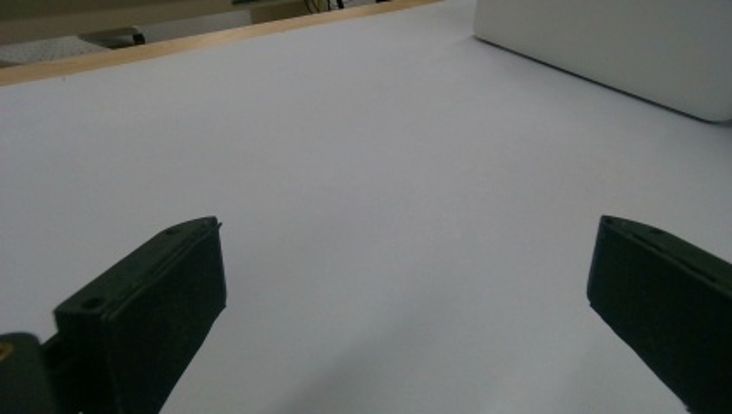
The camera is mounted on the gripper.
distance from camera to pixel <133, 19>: 118 cm
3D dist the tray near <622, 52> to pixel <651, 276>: 35 cm
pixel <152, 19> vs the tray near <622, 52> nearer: the tray near <622, 52>
